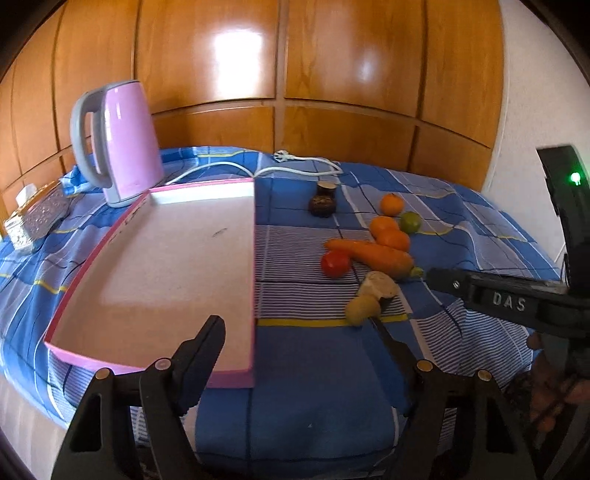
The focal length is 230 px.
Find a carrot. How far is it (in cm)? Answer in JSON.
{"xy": [388, 260], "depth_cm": 21.8}
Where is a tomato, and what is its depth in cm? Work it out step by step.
Position in the image: (335, 264)
Edge pixels: (320, 264), (351, 264)
Apparent size = 351 − 320 = 31 px
True size ≈ 3.0 cm
Distance from the camera = focal length × true size / apparent size = 230 × 3.0 / 31 = 22.3 cm
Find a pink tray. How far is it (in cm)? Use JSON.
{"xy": [175, 262], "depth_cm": 22.1}
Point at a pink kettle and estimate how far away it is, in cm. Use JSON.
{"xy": [128, 162], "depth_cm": 30.4}
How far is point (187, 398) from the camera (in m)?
0.062
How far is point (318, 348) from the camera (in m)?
0.158
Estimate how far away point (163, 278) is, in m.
0.200
